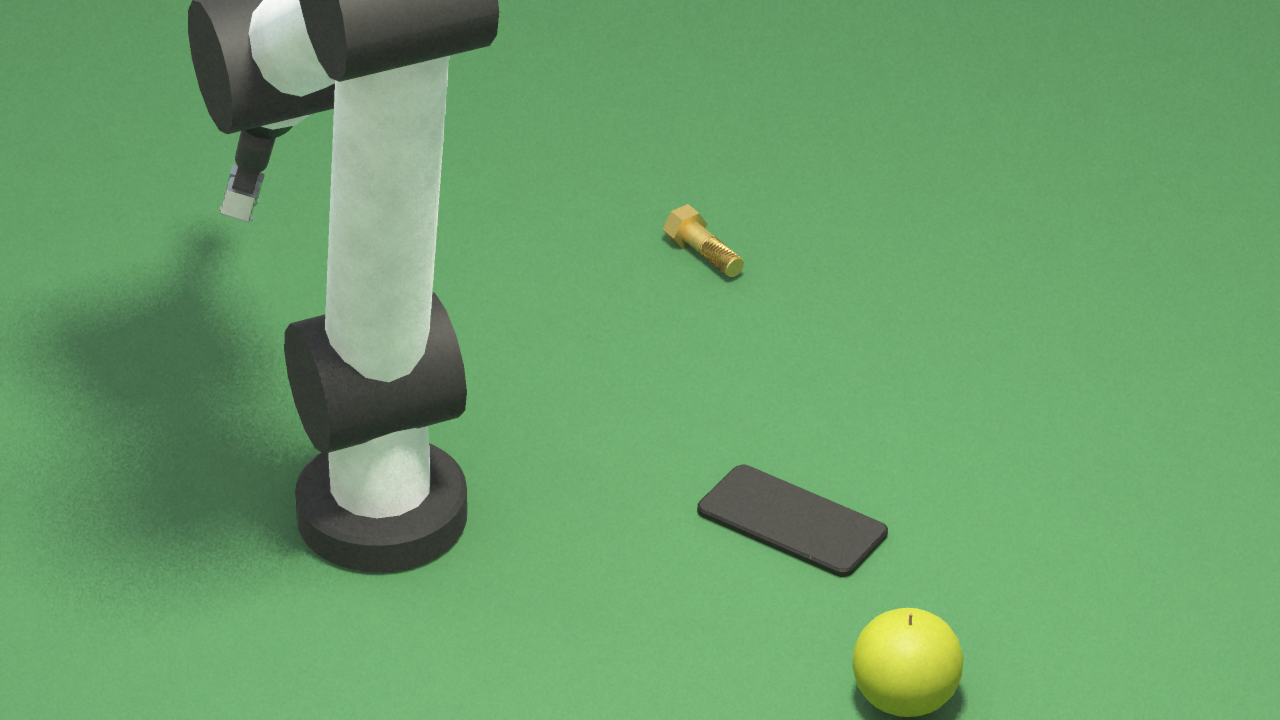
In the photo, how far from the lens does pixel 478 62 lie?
365.0 cm

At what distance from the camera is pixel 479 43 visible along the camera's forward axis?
2748mm

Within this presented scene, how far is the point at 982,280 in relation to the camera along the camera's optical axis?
3393 mm

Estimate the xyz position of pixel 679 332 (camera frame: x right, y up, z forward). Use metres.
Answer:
(0.033, 0.023, 3.335)

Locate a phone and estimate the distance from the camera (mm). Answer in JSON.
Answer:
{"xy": [793, 520], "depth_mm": 3134}

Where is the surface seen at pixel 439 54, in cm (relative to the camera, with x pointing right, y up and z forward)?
(-13.8, 21.1, 274.3)

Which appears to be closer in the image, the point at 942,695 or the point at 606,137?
the point at 942,695

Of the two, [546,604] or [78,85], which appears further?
[78,85]

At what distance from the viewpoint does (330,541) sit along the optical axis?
3.09 m

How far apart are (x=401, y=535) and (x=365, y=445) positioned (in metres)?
0.08

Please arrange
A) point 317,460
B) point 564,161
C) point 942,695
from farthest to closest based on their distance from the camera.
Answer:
point 564,161, point 317,460, point 942,695

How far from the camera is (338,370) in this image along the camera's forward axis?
117.80 inches

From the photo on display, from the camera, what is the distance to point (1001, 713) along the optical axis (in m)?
2.97

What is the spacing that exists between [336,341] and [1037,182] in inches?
31.03

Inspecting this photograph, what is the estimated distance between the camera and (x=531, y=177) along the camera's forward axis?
350.9cm

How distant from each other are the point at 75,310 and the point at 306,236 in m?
0.22

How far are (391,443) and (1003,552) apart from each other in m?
0.49

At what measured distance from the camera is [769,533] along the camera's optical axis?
3.12 m
